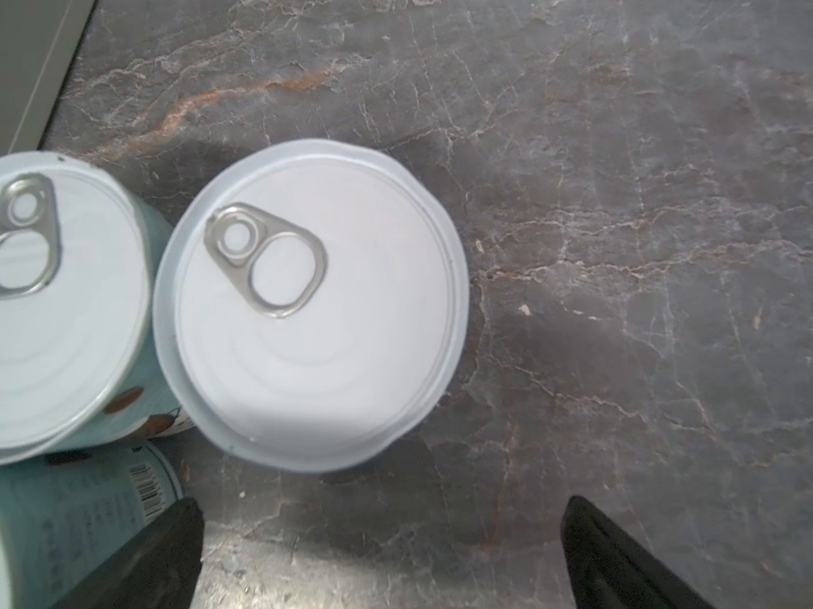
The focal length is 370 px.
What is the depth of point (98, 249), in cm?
9.5
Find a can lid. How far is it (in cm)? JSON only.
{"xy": [23, 307], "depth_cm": 9.4}
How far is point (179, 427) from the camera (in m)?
0.137
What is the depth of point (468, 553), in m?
0.131
